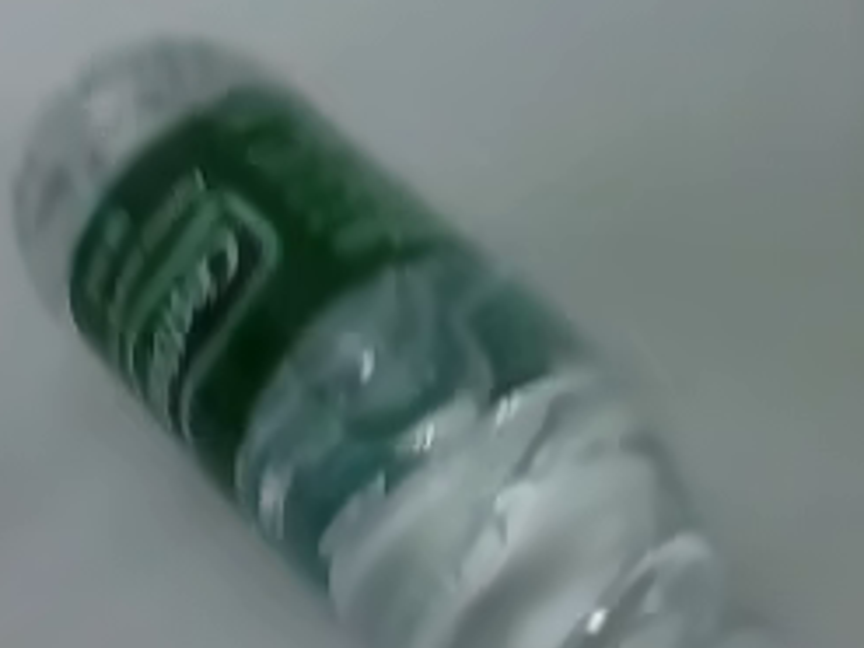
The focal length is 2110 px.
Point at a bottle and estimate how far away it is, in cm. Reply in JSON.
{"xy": [393, 411], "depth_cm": 32.1}
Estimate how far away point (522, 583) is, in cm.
30.8
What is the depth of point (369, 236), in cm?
34.0
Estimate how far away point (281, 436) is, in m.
0.329
